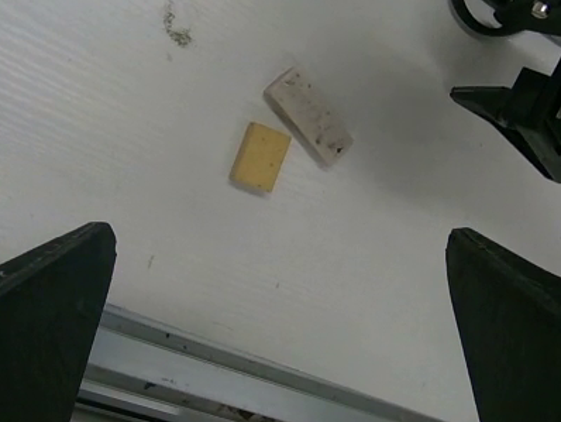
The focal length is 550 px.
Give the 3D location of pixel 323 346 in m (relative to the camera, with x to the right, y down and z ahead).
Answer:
(0.026, 0.079, 0.331)

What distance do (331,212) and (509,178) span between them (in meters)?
0.127

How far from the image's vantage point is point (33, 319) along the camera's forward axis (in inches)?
4.29

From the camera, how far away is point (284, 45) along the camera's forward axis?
0.952ft

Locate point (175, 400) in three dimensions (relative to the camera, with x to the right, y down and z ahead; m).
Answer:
(-0.059, 0.106, 0.319)

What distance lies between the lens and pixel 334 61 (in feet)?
0.988

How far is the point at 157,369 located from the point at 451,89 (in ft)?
0.750

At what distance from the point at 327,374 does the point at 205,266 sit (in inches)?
4.07

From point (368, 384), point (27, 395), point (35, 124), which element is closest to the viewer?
point (27, 395)

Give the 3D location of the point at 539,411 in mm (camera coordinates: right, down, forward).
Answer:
(44, 34, 94)

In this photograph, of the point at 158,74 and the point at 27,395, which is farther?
the point at 158,74

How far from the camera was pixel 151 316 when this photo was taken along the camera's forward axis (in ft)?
0.965

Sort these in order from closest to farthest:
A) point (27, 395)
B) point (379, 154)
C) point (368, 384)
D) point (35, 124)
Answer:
point (27, 395) → point (35, 124) → point (379, 154) → point (368, 384)

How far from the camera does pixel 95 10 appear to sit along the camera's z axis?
257 mm

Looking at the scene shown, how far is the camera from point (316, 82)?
0.984ft

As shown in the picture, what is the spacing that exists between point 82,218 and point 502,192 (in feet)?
0.838

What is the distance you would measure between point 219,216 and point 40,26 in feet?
0.414

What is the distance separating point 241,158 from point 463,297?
0.173 meters

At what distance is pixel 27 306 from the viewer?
0.106 metres

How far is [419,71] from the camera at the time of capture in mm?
319

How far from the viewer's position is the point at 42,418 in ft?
0.376

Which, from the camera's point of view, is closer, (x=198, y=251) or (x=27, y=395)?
(x=27, y=395)

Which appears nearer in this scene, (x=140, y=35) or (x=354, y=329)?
(x=140, y=35)
